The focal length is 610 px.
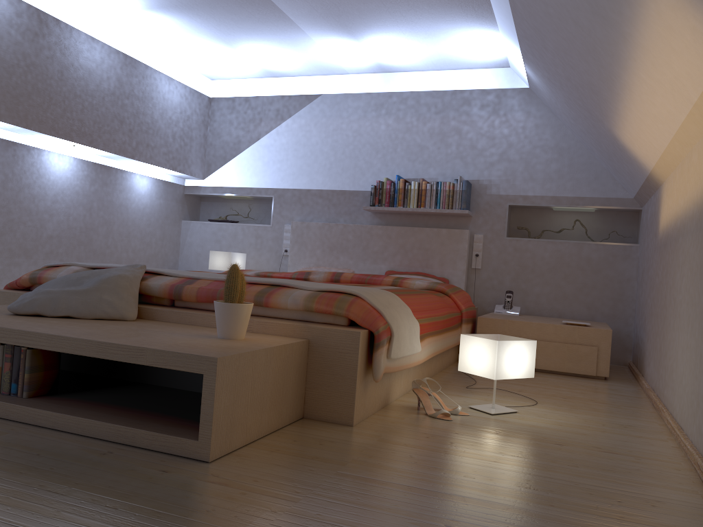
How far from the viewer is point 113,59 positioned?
486cm

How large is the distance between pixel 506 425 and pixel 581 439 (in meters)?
0.29

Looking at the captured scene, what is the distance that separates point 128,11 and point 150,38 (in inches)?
20.8

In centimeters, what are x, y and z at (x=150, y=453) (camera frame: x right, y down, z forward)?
(-60, 56, 181)

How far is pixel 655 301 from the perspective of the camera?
356cm

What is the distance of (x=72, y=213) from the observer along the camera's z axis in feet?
15.9

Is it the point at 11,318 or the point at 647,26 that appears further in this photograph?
the point at 11,318

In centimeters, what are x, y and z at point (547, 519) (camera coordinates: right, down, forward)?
(49, 64, 153)

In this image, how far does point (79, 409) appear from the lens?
203cm

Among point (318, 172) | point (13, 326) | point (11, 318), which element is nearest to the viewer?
point (13, 326)

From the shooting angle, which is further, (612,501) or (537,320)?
(537,320)

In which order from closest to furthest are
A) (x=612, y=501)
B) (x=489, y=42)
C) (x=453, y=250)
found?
(x=612, y=501)
(x=489, y=42)
(x=453, y=250)

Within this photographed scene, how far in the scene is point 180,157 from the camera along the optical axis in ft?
18.8

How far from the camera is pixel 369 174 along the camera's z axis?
552 cm

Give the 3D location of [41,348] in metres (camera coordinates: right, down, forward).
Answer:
(-1.01, 0.28, 1.99)

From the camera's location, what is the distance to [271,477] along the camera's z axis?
1.68 meters

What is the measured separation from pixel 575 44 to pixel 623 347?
8.66 ft

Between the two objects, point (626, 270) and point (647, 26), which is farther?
point (626, 270)

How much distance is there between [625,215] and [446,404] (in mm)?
3069

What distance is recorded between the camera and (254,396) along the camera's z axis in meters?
1.98

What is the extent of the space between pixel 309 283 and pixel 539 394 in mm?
1407

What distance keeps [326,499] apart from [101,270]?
64.2 inches

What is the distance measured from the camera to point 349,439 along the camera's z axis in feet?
6.93
